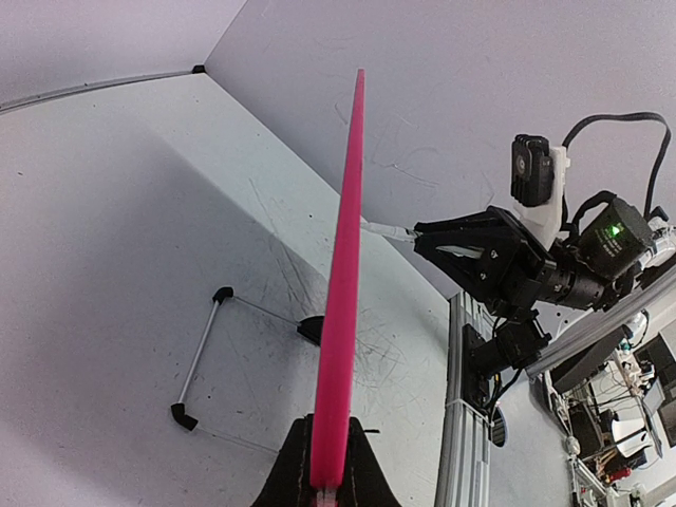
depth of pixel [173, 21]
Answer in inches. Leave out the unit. 19.3
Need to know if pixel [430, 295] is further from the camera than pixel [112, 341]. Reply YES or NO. YES
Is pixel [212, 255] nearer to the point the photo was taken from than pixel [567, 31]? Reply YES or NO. YES
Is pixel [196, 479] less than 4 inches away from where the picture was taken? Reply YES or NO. NO
